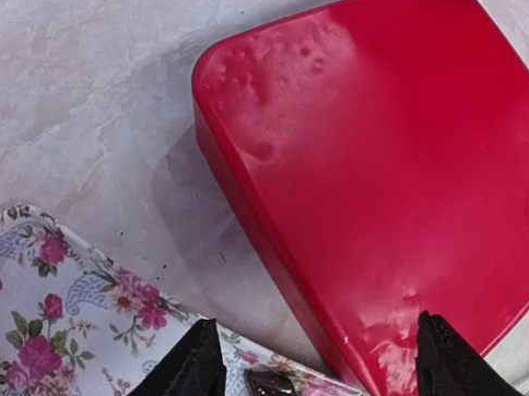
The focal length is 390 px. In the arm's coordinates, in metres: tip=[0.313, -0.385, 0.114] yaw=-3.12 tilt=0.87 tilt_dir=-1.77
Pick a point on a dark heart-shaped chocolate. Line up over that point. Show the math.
Dark heart-shaped chocolate: pixel (273, 390)
Spot straight below the gripper: (270, 316)
Offset right in the picture ≈ 0.000 m
Offset up in the picture ≈ -0.039 m
Picture right, in the arm's axes = (cos(yaw), sin(yaw)) = (cos(-3.12), sin(-3.12)) = (-1.000, -0.022)
Picture up, in the arm's axes = (-sin(yaw), cos(yaw)) = (0.022, -1.000)
Move = offset right × picture right + offset up × picture up = 0.000 × (-1.000, -0.022) + (-0.039) × (0.022, -1.000) = (-0.001, 0.039) m
Target = tip + move = (0.313, -0.385) + (-0.001, 0.039) = (0.312, -0.346) m
Length of the move = √((-0.001)² + 0.039²) = 0.039 m
Lined up before moving (within 0.02 m)? 0.039 ≥ 0.02, so no
